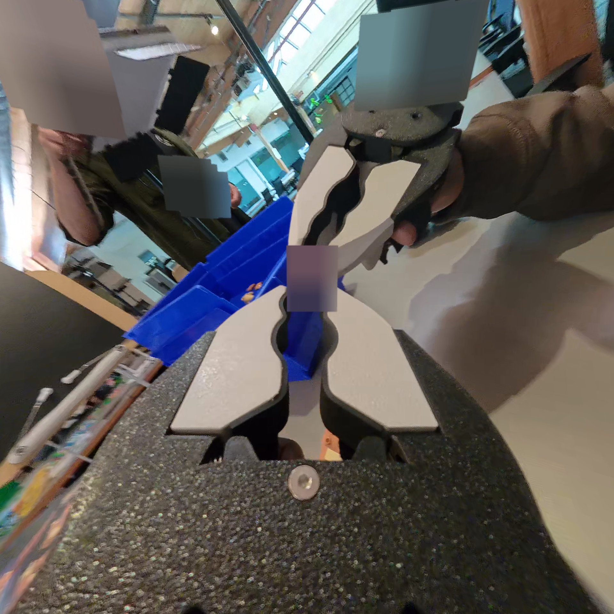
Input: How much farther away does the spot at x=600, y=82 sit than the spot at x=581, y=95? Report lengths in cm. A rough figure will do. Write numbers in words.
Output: eighty-six centimetres
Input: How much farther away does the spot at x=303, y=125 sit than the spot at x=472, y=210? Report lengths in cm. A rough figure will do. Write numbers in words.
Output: one hundred twelve centimetres
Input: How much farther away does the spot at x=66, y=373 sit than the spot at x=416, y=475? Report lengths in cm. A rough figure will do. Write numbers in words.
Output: forty centimetres
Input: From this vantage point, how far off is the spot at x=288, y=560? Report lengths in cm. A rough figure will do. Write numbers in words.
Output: four centimetres
